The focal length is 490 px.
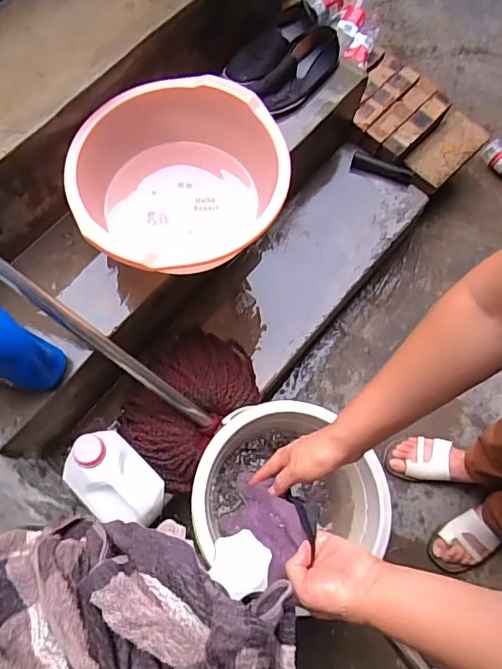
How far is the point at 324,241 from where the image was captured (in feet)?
3.73

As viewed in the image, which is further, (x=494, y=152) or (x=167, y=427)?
(x=494, y=152)

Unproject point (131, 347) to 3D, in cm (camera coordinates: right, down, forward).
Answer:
(-23.2, 2.3, 93.3)

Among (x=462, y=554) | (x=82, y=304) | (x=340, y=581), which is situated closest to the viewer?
(x=340, y=581)

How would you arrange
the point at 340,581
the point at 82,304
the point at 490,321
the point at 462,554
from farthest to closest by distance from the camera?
the point at 462,554 → the point at 82,304 → the point at 340,581 → the point at 490,321

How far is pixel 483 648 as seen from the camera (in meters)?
0.37

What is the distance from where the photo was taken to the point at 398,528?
1088mm

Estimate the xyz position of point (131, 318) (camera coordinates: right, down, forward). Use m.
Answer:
(-0.212, -0.030, 0.851)

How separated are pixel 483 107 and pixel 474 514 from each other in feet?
3.89

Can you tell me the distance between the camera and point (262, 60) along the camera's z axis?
96.3cm

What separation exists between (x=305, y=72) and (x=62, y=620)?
102.2cm

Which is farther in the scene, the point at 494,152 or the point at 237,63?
the point at 494,152

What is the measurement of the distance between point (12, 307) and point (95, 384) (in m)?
0.20

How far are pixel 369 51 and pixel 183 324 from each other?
816 mm

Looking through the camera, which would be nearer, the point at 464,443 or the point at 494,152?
the point at 464,443

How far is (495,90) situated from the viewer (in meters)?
1.53

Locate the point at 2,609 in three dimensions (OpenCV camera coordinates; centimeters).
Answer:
(-18.7, 20.6, 37.0)

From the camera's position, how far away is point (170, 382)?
91.1 cm

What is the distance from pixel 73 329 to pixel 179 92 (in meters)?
0.44

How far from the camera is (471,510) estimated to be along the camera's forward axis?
3.489 ft

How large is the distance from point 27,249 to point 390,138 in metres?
0.86

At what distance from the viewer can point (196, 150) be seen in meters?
0.91

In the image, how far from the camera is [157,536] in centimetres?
38.2
